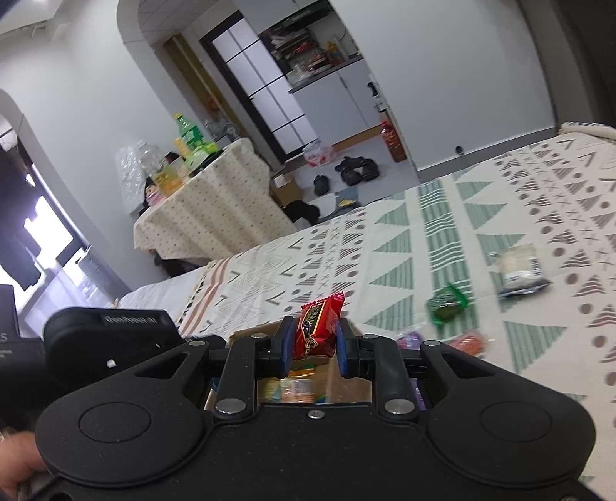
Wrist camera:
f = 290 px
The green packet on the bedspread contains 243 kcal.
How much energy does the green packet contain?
243 kcal
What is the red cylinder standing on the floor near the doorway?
It looks like a fire extinguisher.
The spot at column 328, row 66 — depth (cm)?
around 225.9 centimeters
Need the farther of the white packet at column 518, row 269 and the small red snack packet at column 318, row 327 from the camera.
the white packet
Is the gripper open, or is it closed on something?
Closed on something
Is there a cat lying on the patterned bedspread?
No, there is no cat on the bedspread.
